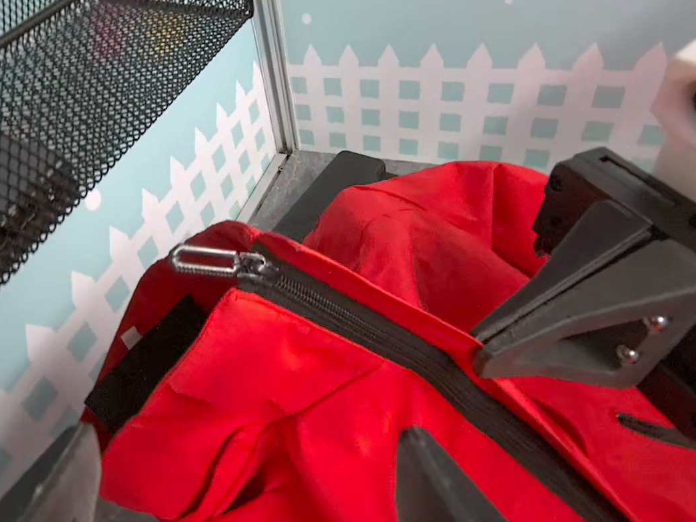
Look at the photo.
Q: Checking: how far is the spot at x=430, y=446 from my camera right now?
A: Somewhere near 3.8 in.
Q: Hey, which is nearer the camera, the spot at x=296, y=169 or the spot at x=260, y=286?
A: That would be the spot at x=260, y=286.
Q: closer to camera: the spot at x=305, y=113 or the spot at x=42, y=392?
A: Looks like the spot at x=42, y=392.
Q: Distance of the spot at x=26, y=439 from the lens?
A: 14.9 in from the camera.
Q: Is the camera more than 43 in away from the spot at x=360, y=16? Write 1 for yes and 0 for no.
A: 0
